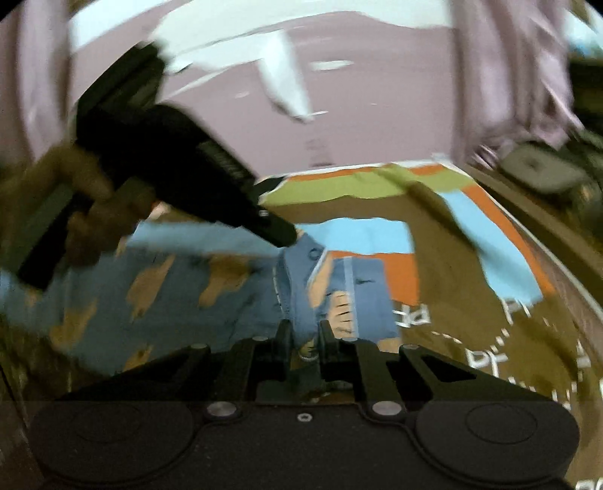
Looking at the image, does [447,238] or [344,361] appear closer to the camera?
[344,361]

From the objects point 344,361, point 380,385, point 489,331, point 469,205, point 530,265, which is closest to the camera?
point 380,385

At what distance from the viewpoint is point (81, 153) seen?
11.3cm

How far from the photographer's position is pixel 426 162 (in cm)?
53.4

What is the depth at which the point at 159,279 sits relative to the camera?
0.268m

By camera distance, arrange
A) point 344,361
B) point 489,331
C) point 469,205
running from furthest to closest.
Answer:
point 469,205 > point 489,331 > point 344,361

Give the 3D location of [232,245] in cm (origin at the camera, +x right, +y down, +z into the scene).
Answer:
(-8.0, -1.8, 31.3)

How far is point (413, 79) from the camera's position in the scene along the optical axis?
44.5 cm

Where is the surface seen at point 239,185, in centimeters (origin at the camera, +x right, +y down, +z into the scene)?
(-3.6, -4.3, 15.3)

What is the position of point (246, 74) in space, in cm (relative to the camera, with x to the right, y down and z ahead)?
(-10.8, -35.5, 44.3)

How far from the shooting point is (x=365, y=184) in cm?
39.7

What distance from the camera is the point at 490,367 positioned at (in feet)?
0.480

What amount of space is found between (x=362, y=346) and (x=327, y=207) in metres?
0.289

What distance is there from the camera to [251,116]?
1.602ft

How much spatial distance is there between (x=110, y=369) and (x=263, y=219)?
17.2 centimetres

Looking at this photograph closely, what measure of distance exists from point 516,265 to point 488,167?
0.383m

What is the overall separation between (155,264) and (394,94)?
0.513m

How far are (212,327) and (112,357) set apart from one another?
9.6 cm

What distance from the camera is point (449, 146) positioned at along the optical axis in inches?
20.34

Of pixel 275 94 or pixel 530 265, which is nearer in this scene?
pixel 530 265

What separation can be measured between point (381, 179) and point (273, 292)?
0.858ft

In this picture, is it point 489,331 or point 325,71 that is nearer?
point 489,331

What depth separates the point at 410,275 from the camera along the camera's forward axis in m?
0.234
